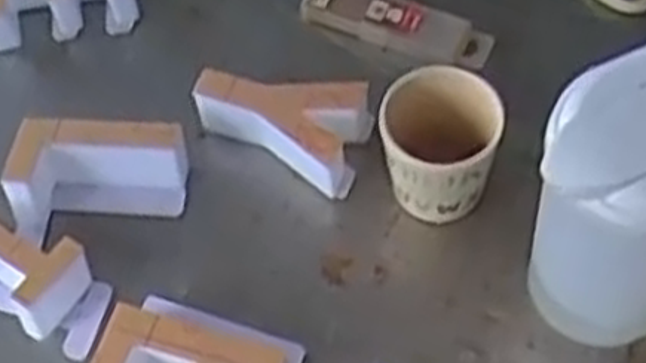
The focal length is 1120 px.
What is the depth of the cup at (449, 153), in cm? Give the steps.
Opposite edges: (441, 64), (441, 224)
Real size ~ 10.2 cm
Size in the image = 224 - 64 = 160 px
Distance = focal length * real size / size in the image = 1120 * 10.2 / 160 = 71.4 cm
